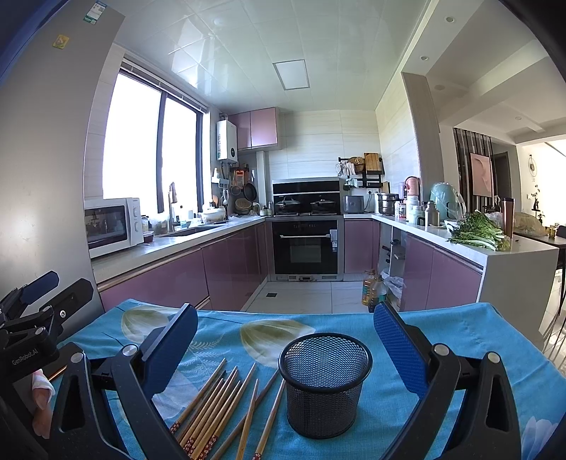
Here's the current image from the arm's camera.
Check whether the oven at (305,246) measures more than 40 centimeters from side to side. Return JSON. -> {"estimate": true}
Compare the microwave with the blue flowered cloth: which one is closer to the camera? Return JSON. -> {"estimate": "blue flowered cloth"}
